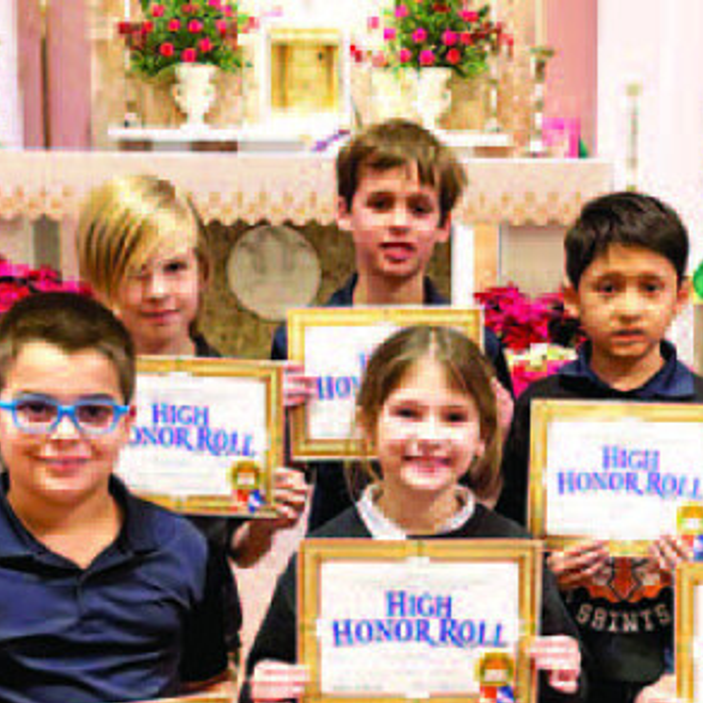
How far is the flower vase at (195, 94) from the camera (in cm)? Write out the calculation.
Endpoints: (195, 63), (195, 127)
Actual size ≈ 36.8 cm
Size in pixels = 127 - 63 = 64 px
Focal length ≈ 1270 px
Distance = focal length × actual size / size in pixels = 1270 × 36.8 / 64 = 730.2 cm
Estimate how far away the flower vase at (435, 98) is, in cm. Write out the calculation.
Endpoints: (434, 67), (432, 129)
Actual size ≈ 32.5 cm
Size in pixels = √((434 - 432)² + (129 - 67)²) = 62 px
Distance = focal length × actual size / size in pixels = 1270 × 32.5 / 62 = 665.7 cm
